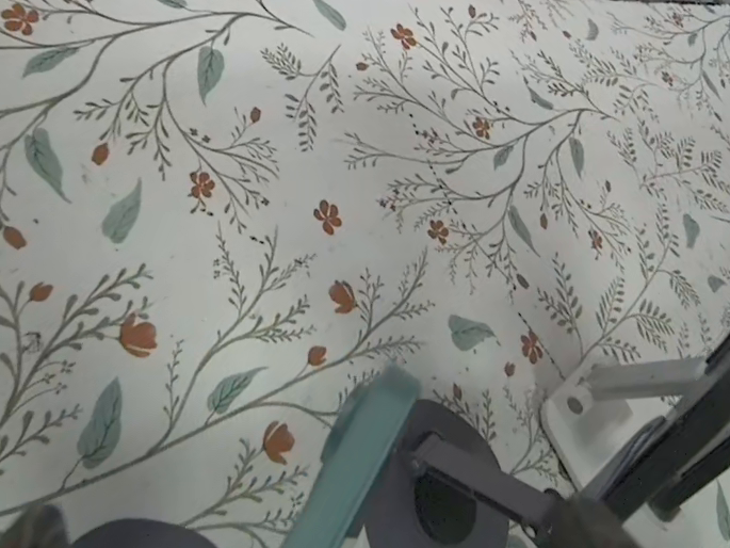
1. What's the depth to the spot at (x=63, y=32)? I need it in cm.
31.6 cm.
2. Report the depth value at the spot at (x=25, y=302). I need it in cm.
27.8 cm.
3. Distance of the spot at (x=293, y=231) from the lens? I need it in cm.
35.8 cm.
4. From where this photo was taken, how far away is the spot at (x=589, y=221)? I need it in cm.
49.8 cm.
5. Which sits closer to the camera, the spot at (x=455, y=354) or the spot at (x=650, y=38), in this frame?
The spot at (x=455, y=354).
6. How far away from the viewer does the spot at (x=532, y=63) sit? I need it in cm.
52.1 cm.
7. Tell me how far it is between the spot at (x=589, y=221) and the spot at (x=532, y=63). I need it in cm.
11.7 cm.
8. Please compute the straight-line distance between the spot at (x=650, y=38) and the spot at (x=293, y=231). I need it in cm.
44.0 cm.
